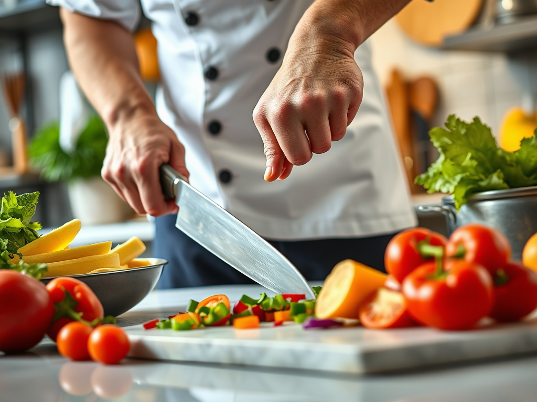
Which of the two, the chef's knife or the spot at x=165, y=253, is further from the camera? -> The spot at x=165, y=253.
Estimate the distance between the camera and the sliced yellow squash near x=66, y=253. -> About 1.18 meters.
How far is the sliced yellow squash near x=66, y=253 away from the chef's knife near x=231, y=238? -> About 0.20 meters.
